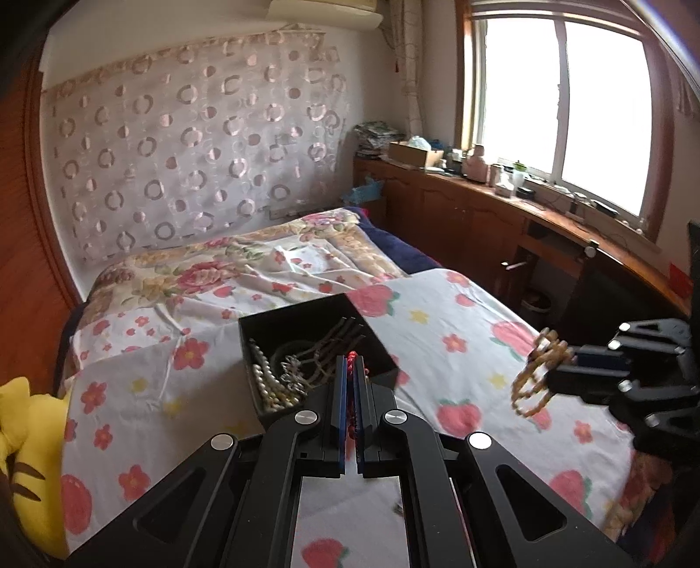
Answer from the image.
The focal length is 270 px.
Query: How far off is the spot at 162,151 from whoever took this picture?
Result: About 127.6 centimeters.
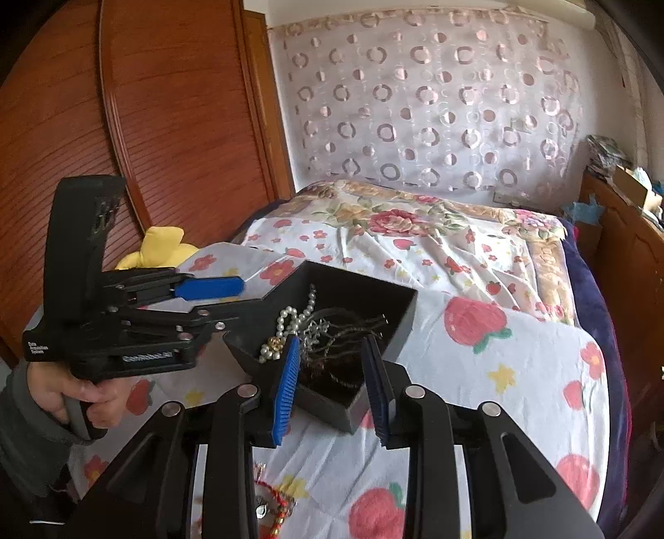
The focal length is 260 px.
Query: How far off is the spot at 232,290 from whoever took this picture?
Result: About 21.0 centimeters.
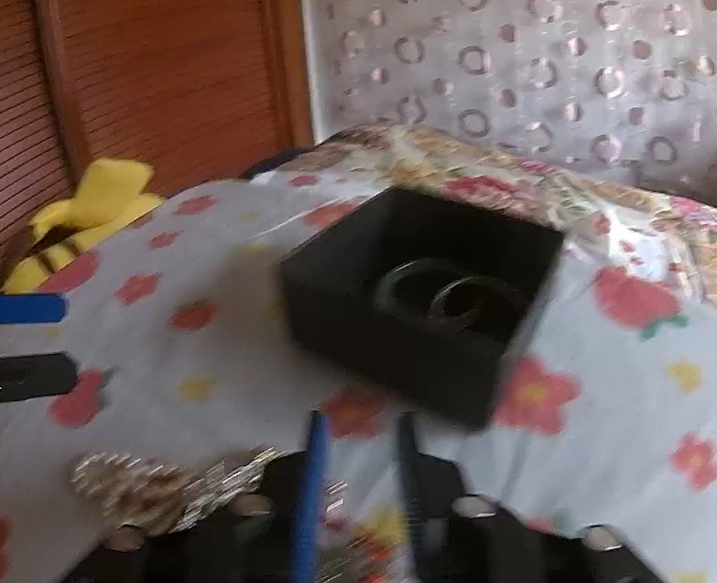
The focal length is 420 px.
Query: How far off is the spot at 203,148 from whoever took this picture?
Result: About 102.9 centimeters.
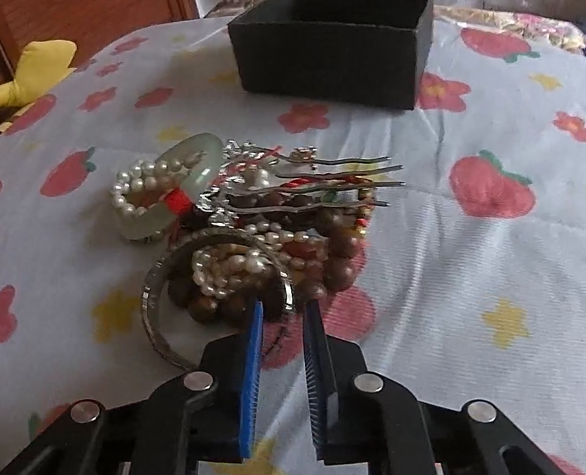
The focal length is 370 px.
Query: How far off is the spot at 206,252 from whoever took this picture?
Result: About 14.6 centimeters.
